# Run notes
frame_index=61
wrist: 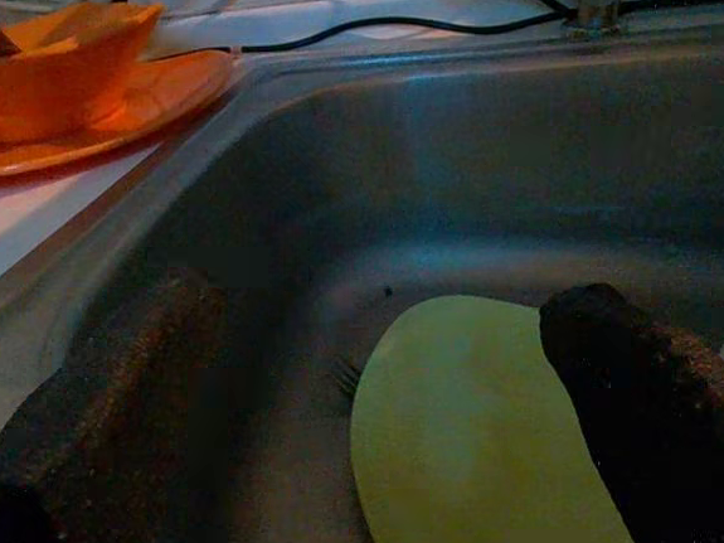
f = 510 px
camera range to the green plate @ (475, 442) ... 28.4 centimetres
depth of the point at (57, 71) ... 26.7 centimetres
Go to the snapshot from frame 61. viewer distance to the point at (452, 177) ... 39.8 centimetres
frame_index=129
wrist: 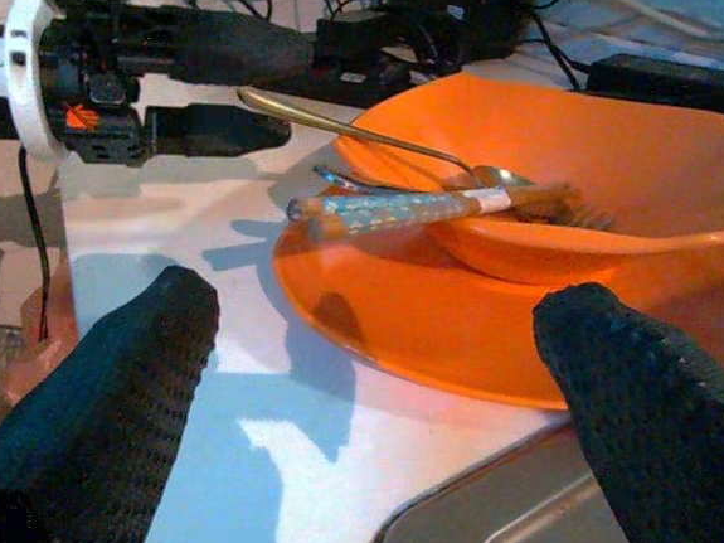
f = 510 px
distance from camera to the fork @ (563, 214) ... 25.6 centimetres
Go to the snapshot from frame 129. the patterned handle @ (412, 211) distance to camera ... 15.5 centimetres
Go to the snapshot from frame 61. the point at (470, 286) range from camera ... 41.3 centimetres
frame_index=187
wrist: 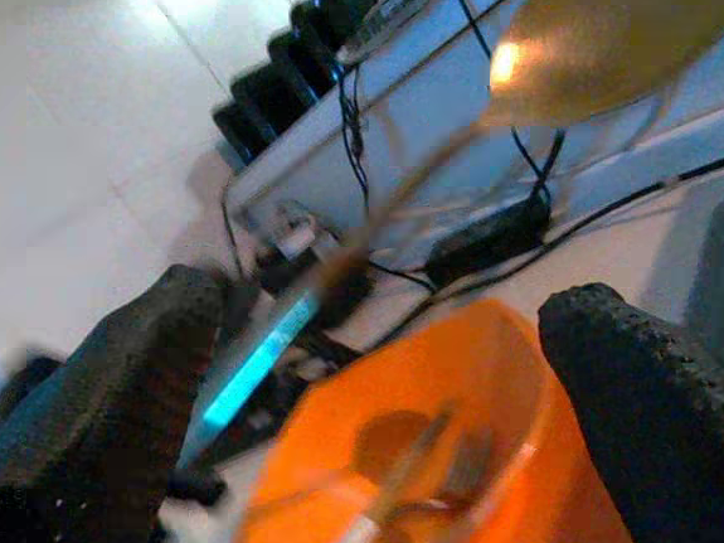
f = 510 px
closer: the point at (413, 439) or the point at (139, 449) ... The point at (139, 449)
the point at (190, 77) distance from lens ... 86.4 centimetres
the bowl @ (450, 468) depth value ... 28.1 centimetres
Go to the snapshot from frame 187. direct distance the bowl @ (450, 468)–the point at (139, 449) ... 24.1 centimetres
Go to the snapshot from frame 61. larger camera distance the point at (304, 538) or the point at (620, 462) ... The point at (304, 538)
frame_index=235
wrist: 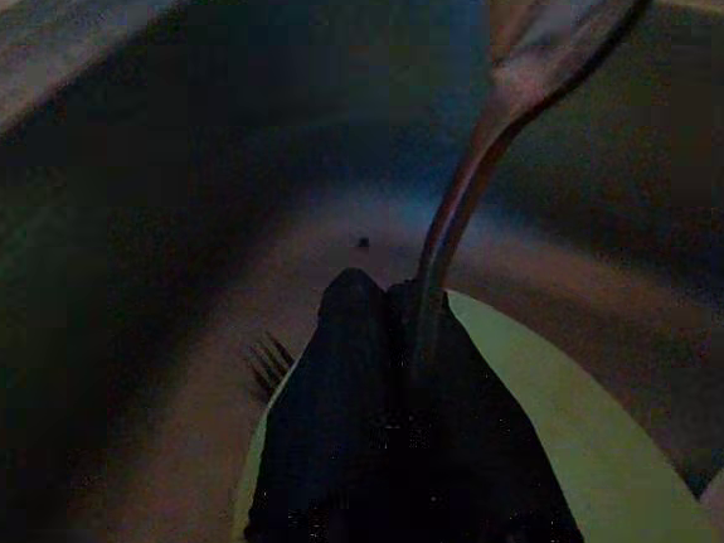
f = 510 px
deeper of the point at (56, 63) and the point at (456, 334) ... The point at (56, 63)
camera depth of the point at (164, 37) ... 18.9 centimetres
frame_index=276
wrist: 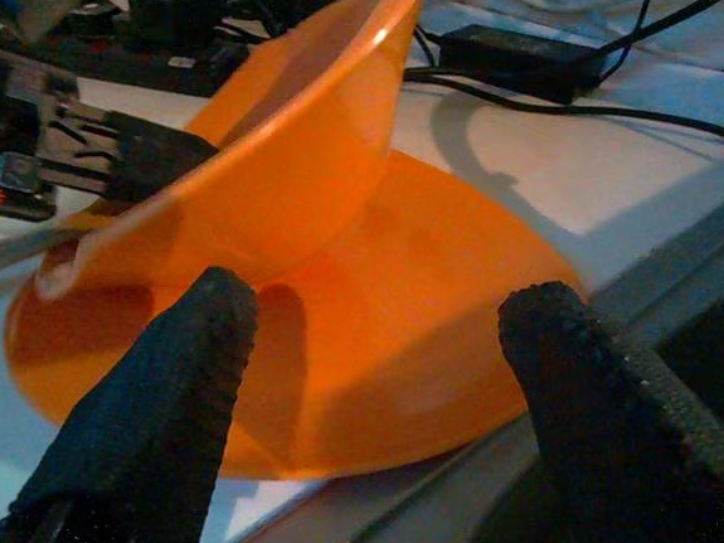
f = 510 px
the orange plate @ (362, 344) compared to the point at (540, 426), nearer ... The point at (540, 426)
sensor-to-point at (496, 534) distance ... 15.5 centimetres
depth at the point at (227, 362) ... 8.2 centimetres
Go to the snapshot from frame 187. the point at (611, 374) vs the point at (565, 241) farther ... The point at (565, 241)
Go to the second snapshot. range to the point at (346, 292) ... 23.1 centimetres
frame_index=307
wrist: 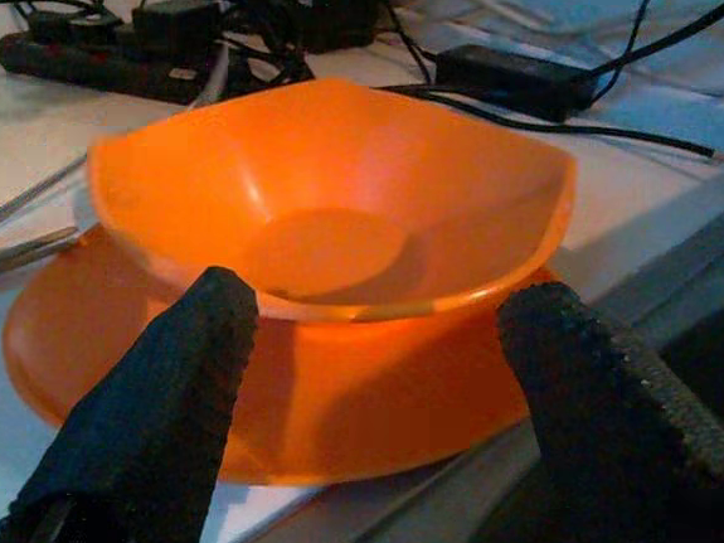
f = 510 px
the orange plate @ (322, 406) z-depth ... 17.8 centimetres
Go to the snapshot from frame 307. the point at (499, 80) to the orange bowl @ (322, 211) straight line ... 25.6 centimetres
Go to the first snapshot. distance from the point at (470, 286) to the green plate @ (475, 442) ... 15.5 centimetres
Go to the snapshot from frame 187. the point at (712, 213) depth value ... 34.6 centimetres
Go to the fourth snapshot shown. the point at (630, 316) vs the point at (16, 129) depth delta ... 17.1 centimetres
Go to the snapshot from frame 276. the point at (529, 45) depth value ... 42.2 centimetres
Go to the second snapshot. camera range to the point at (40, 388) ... 6.3 centimetres
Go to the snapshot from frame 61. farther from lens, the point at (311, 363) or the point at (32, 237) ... The point at (311, 363)
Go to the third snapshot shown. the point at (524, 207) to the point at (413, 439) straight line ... 26.3 centimetres
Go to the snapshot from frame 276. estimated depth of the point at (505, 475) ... 16.6 centimetres
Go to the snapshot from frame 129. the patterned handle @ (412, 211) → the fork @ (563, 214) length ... 13.3 centimetres
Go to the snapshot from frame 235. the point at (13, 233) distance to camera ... 15.0 centimetres
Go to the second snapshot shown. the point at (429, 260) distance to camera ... 25.6 centimetres
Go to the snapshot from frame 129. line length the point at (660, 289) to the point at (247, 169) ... 26.5 centimetres
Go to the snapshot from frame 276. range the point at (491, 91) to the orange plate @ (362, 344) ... 30.9 centimetres
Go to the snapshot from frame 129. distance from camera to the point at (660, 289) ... 23.1 centimetres
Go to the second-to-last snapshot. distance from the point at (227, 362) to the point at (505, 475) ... 12.0 centimetres
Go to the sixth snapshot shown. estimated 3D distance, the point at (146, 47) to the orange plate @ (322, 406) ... 35.9 centimetres
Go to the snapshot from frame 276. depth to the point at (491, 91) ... 42.1 centimetres
